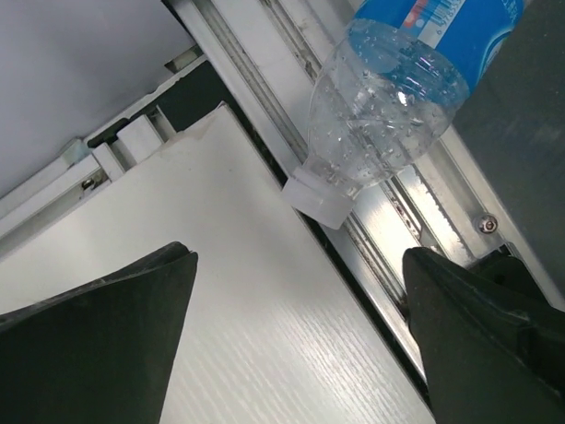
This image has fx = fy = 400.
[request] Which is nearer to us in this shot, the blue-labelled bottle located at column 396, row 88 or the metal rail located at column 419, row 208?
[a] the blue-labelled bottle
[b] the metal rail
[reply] [a]
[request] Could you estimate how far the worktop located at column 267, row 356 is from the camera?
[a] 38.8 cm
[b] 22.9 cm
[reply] [b]
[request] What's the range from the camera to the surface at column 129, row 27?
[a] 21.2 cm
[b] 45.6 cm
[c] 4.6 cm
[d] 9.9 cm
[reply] [a]
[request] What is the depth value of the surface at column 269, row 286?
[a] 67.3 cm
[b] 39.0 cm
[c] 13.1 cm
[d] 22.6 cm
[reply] [d]
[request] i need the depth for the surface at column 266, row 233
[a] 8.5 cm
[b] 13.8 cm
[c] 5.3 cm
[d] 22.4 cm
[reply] [d]
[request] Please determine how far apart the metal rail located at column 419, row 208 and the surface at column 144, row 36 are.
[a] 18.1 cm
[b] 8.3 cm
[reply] [a]
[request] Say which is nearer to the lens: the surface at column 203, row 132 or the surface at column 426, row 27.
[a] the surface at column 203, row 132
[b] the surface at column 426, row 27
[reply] [b]
